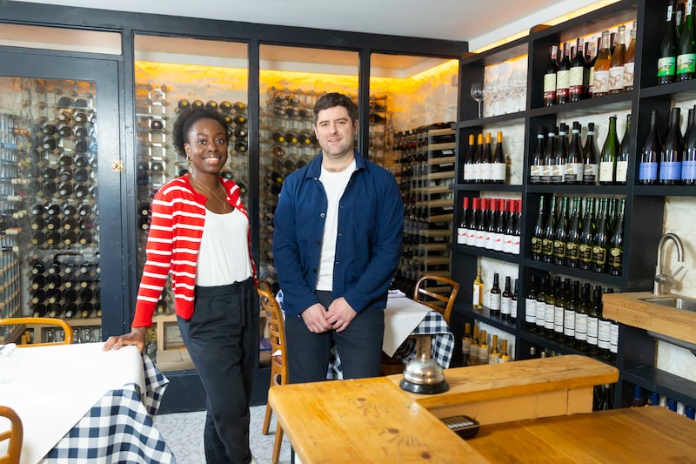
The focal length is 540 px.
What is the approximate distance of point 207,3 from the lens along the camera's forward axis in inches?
117

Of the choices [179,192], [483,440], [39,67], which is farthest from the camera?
[39,67]

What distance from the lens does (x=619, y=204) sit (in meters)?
2.62

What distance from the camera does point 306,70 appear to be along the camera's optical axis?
3.72 metres

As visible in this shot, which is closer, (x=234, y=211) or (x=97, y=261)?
(x=234, y=211)

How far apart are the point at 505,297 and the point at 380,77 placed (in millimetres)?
1728

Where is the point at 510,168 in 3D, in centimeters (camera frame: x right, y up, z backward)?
(104, 41, -346)

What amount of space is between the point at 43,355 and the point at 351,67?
8.73 feet

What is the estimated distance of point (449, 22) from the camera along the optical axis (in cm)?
331

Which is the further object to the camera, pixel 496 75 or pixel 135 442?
pixel 496 75

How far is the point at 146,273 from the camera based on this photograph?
6.60 ft

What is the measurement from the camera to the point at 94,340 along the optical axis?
11.2 ft

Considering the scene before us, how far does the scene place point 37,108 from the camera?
319 cm

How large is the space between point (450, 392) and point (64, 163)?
114 inches

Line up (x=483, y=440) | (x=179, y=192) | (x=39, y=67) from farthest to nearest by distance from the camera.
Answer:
(x=39, y=67), (x=179, y=192), (x=483, y=440)

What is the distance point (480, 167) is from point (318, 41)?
1.32m

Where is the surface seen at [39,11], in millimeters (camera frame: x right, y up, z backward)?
(-1727, 1232, -3031)

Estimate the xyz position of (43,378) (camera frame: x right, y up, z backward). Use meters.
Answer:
(-0.90, -0.43, -1.60)

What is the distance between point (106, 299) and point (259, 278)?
0.95 m

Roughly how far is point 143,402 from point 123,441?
0.67 feet

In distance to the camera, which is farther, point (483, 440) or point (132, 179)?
point (132, 179)

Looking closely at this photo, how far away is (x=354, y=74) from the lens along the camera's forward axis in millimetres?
3730

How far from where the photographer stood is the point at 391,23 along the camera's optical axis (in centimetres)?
336
